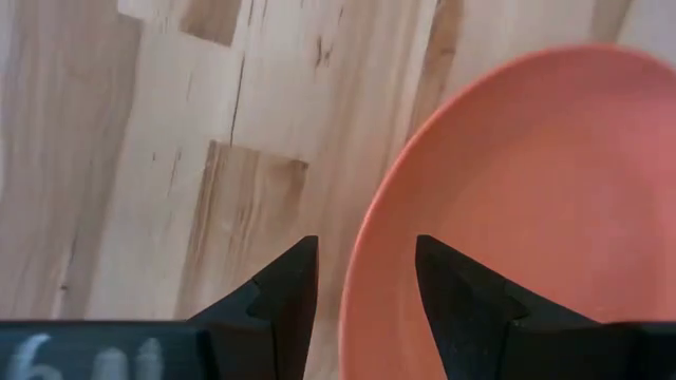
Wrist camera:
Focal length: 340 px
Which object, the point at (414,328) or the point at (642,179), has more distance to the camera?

The point at (642,179), it's more distant.

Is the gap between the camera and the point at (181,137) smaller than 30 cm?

Yep

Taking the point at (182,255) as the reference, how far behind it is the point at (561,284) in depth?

Close to 5.5 cm.

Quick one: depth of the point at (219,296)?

Looks like 15.1 cm.

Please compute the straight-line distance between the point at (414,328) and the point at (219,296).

Close to 9.6 cm.

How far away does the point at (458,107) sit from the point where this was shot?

It's roughly 15.8 cm from the lens.

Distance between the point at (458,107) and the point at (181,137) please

12.3 cm

